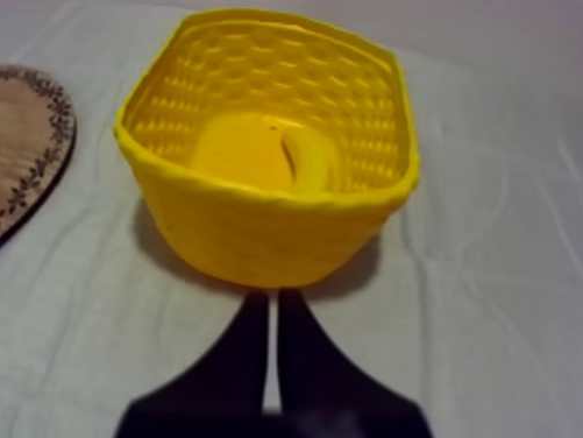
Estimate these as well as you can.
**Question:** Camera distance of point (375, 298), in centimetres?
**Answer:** Point (375, 298) sits about 31.6 centimetres away.

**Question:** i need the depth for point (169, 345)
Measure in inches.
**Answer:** Estimated at 10.5 inches.

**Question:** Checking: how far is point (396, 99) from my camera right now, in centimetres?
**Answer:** Somewhere near 32.9 centimetres.

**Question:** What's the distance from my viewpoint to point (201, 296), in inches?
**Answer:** Around 11.5 inches.

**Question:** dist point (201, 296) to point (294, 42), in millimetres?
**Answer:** Roughly 231 millimetres.

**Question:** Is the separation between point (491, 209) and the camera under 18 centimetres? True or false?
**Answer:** false

